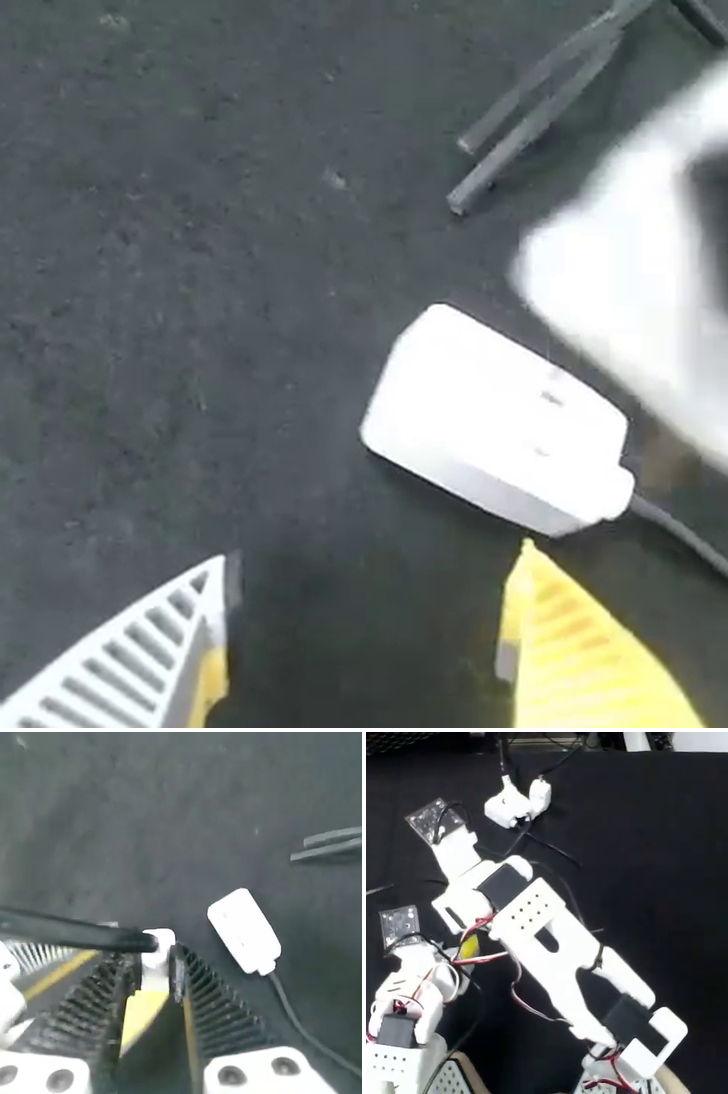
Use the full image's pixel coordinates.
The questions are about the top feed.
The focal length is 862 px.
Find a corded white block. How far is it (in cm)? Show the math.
Pixel: (497, 420)
Opposite edges: (385, 365), (630, 495)
Size in the image = √((630 - 385)² + (495 - 365)²) = 277 px
Physical size ≈ 5.8 cm
Distance from the camera = focal length · physical size / size in the image = 862 · 5.8 / 277 = 18.0 cm
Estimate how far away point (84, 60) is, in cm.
20.0
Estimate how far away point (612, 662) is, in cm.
9.9
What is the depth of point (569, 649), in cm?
10.2
